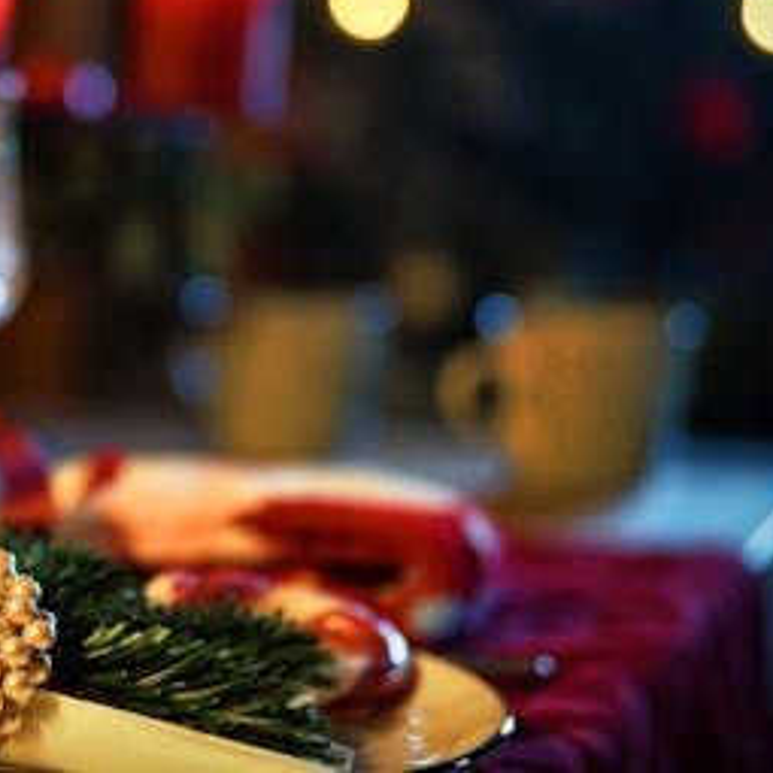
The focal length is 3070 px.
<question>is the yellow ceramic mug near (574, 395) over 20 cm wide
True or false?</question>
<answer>false</answer>
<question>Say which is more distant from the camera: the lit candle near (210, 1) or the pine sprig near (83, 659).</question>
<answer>the lit candle</answer>
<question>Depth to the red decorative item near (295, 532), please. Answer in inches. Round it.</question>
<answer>about 44 in</answer>
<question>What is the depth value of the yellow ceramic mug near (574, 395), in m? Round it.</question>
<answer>about 1.50 m</answer>
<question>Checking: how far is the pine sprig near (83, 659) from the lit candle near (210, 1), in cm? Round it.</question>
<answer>about 59 cm</answer>
